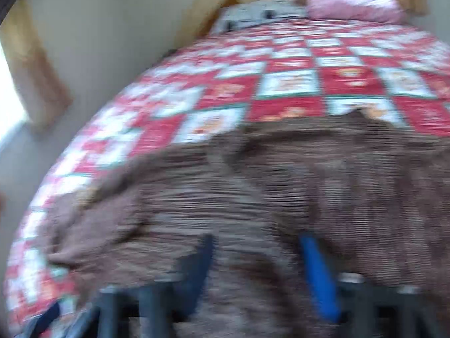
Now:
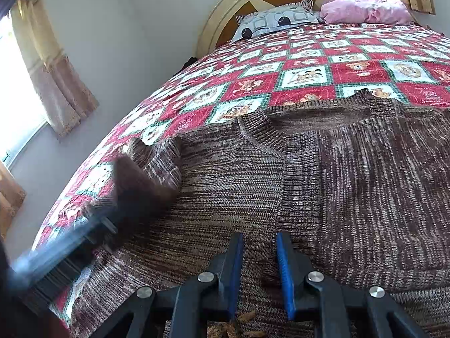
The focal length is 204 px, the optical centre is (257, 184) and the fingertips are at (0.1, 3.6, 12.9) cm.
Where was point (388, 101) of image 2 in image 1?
[385, 127]
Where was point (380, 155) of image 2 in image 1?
[380, 204]
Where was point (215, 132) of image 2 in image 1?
[181, 156]
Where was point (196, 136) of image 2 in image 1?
[160, 159]
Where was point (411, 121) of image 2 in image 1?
[412, 157]
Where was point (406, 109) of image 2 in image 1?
[405, 138]
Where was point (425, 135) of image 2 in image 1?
[428, 174]
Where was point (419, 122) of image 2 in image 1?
[421, 158]
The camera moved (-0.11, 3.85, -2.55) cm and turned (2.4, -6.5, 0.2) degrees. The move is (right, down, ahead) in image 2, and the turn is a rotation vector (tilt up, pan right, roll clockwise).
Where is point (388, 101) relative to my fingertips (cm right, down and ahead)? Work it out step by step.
In image 1: (385, 127)
Lens distortion: too large to triangulate
Estimated depth ~ 16.5 cm
Right of the camera ~ 13.4 cm
Down from the camera ~ -8.5 cm
Offset = (right, down, depth) - fingertips = (13.4, -8.5, 16.5) - (0.1, 3.6, 12.9) = (13.3, -12.1, 3.6) cm
Would closing now pinch that exact spot? no
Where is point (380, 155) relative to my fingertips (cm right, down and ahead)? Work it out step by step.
In image 1: (380, 204)
Lens distortion: too large to triangulate
Estimated depth ~ 12.7 cm
Right of the camera ~ 8.8 cm
Down from the camera ~ -2.2 cm
Offset = (right, down, depth) - fingertips = (8.8, -2.2, 12.7) - (0.1, 3.6, 12.9) = (8.7, -5.8, -0.2) cm
Would closing now pinch that exact spot? no
